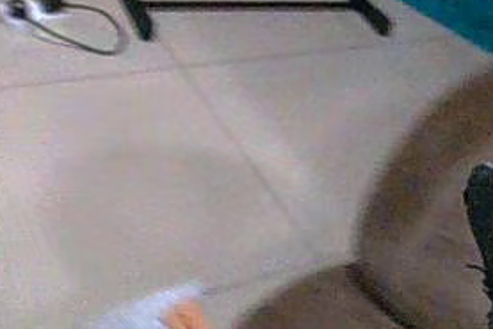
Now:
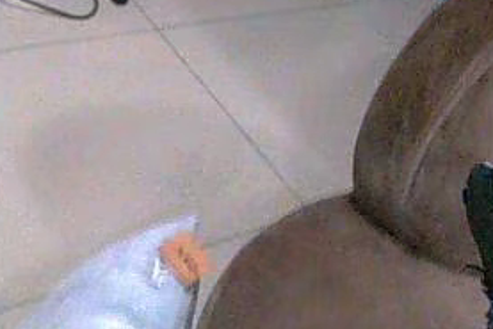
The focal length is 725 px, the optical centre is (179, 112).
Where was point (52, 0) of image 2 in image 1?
[80, 35]
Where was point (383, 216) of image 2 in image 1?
[382, 292]
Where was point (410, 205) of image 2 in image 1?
[408, 285]
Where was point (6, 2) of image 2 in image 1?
[35, 35]
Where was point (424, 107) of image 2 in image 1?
[422, 195]
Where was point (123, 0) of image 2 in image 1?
[149, 37]
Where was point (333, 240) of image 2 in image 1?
[332, 314]
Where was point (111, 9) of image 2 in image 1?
[137, 46]
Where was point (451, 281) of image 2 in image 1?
out of view
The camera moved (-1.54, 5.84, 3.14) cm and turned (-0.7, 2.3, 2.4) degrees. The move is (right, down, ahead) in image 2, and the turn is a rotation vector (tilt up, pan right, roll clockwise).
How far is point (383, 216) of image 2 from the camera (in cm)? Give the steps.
Match in image 1: (382, 292)
Lens distortion: small
Without the rotation = (382, 292) rotated by (0.7, -2.3, -2.4) degrees = (357, 273)
Shift in y = 273 - 216 = 57 px
Pixels from centre = 273 - 112 = 161 px
Depth = (focal length * move down - pixels from centre * move ahead) / shift = (725 * 5.84 - 161 * 3.14) / 57 = (4234 - 505.54) / 57 = 3728.46 / 57 = 65.4 cm
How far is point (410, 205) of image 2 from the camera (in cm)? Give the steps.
Match in image 1: (408, 285)
Lens distortion: small
Without the rotation = (408, 285) rotated by (0.7, -2.3, -2.4) degrees = (383, 265)
Shift in y = 265 - 205 = 60 px
Pixels from centre = 265 - 112 = 153 px
Depth = (focal length * move down - pixels from centre * move ahead) / shift = (725 * 5.84 - 153 * 3.14) / 60 = (4234 - 480.42) / 60 = 3753.58 / 60 = 62.6 cm
